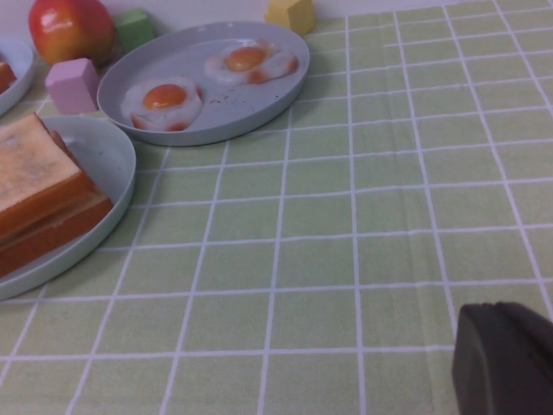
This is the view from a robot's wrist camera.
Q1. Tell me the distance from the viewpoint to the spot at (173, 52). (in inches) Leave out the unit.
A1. 20.4

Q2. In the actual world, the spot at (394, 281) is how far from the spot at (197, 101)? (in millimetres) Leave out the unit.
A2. 247

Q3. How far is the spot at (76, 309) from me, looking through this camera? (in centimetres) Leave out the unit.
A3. 30.9

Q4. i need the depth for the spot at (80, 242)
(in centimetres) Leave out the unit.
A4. 32.1

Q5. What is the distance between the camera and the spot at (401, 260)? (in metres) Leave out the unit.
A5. 0.293

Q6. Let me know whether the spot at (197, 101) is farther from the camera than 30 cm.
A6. Yes.

